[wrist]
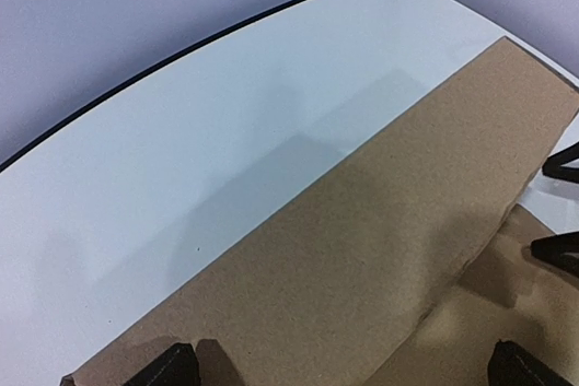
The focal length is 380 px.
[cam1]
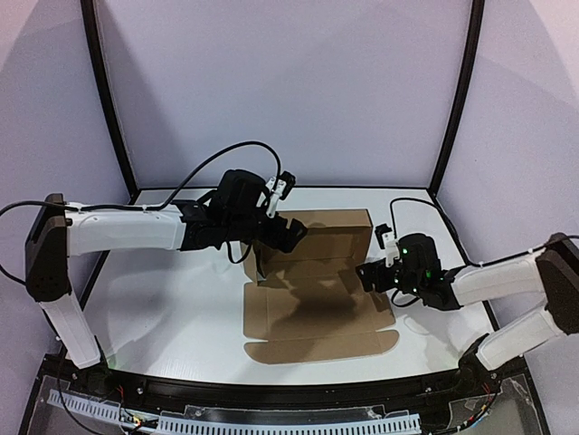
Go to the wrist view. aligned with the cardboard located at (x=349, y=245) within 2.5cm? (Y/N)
Y
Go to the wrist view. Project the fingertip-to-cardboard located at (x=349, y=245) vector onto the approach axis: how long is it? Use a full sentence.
Along the tool axis, the cardboard located at (x=349, y=245) sits beyond the tool tip by 4cm.
